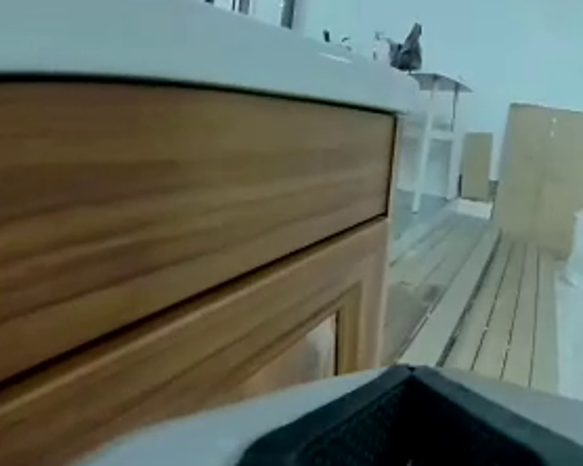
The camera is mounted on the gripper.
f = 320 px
- what is distance of pixel (261, 93) to the camera
Report lengths in millimeters. Roughly is fine. Number only.
= 123
- How far into the scene is the door located at (156, 414), counting from the camera, in millimeters? Roughly is fine. Number only.
= 120
- camera to pixel (523, 269) distance pls
Report lengths in millimeters. Roughly is fine. Number only.
= 1320
